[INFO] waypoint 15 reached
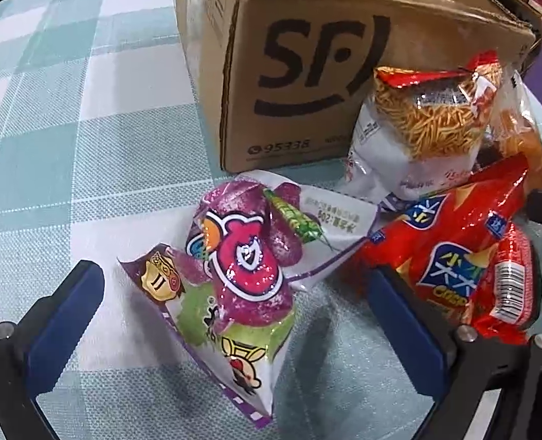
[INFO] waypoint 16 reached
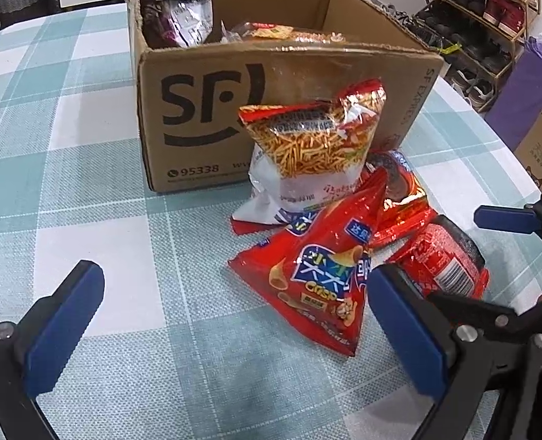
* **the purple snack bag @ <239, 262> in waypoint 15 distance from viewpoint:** 0.129 metres.
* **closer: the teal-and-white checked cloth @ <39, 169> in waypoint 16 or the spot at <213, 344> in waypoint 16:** The spot at <213, 344> in waypoint 16.
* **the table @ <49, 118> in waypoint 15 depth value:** 0.216 metres.
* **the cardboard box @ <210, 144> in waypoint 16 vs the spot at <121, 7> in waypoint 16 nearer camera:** The cardboard box @ <210, 144> in waypoint 16.
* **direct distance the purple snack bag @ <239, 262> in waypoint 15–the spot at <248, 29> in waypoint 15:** 0.098 metres.
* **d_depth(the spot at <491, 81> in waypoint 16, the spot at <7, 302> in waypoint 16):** 1.441 metres.
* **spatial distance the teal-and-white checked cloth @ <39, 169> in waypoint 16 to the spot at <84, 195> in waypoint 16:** 0.066 metres.
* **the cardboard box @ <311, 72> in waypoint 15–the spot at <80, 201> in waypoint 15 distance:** 0.171 metres.
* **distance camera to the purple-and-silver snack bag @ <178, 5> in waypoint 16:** 0.228 metres.
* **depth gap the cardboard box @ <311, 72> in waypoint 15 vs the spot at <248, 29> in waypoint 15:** 0.032 metres.
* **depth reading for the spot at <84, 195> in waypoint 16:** 0.248 metres.
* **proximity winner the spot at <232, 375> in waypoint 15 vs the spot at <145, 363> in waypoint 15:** The spot at <232, 375> in waypoint 15.
